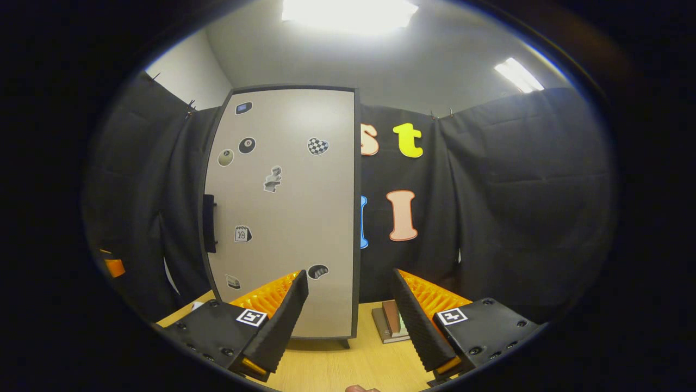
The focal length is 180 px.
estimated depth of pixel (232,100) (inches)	13.1
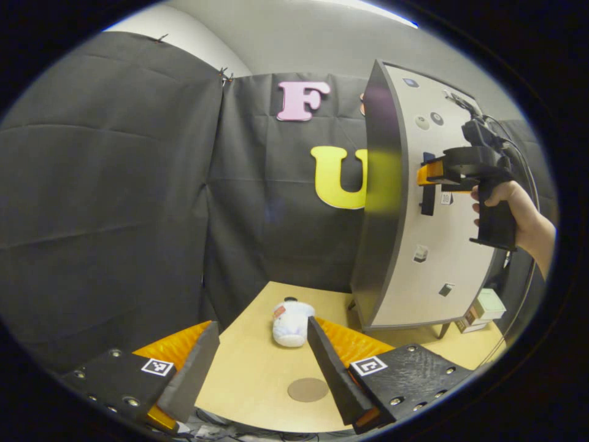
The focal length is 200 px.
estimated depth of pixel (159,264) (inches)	24.8
